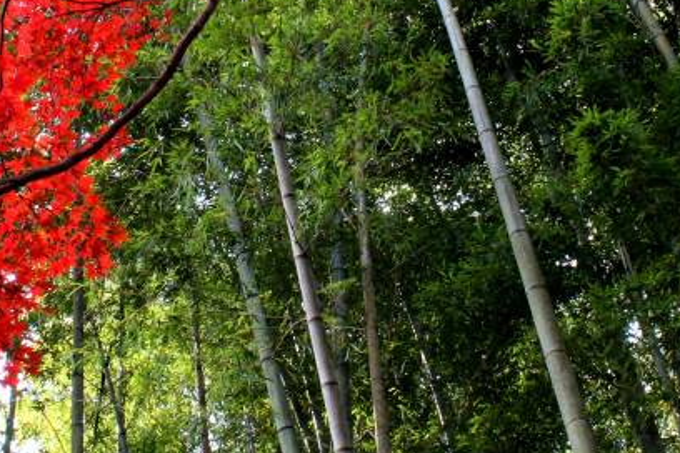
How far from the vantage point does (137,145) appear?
17.6 ft

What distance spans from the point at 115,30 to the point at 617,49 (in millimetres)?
2908

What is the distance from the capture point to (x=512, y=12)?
531cm

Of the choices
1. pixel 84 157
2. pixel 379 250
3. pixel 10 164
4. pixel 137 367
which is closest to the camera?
pixel 84 157

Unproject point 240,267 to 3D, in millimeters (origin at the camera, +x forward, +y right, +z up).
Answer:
(4775, -531, -212)

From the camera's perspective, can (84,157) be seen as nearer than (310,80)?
Yes

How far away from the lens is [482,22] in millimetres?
4959

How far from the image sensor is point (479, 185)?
583 centimetres

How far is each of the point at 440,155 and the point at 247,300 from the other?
1866mm

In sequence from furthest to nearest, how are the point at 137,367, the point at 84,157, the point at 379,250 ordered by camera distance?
the point at 137,367
the point at 379,250
the point at 84,157

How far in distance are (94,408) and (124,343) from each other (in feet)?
6.82

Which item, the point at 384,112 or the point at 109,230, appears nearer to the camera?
the point at 109,230

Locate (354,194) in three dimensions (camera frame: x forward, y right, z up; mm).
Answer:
(4304, 62, 159)

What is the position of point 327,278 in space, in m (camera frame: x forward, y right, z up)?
(5.23, -0.08, -0.30)

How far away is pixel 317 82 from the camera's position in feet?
14.4

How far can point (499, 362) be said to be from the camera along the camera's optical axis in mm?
5085

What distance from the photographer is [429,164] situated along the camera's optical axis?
581cm

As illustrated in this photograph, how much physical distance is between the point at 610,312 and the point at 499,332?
2.71 ft

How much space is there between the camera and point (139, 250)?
527 centimetres

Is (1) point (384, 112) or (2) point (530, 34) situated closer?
(1) point (384, 112)

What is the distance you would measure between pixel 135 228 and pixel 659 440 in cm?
312

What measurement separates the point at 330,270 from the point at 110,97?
67.0 inches

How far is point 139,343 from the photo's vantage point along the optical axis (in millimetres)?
5629
